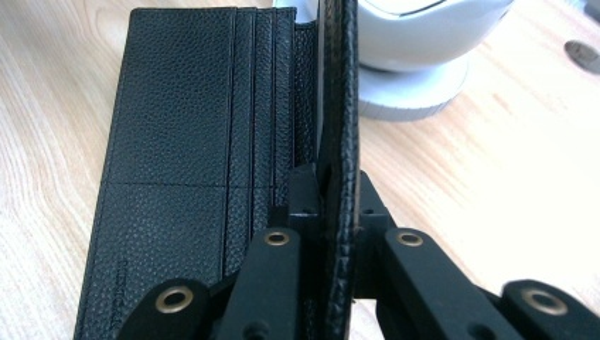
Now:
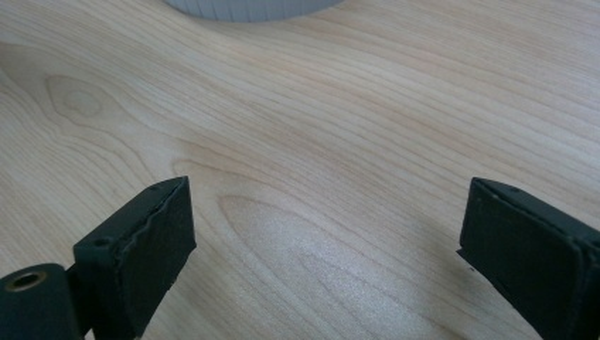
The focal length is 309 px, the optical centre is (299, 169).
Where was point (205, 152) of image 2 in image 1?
hidden
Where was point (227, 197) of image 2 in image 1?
hidden
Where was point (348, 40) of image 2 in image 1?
[417, 159]
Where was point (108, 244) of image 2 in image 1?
on the gripper
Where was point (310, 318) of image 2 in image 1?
out of view
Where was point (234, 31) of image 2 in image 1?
hidden
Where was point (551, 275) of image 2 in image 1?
on the gripper
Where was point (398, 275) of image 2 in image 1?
out of view
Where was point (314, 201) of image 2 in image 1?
hidden
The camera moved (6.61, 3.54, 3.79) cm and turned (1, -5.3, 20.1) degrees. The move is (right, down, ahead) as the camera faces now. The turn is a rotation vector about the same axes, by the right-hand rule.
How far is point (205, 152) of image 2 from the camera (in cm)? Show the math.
Match in image 1: hidden, so can't triangulate
Estimated depth ≈ 13.2 cm
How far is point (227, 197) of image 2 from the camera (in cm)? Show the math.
Match in image 1: hidden, so can't triangulate
Estimated depth ≈ 12.1 cm
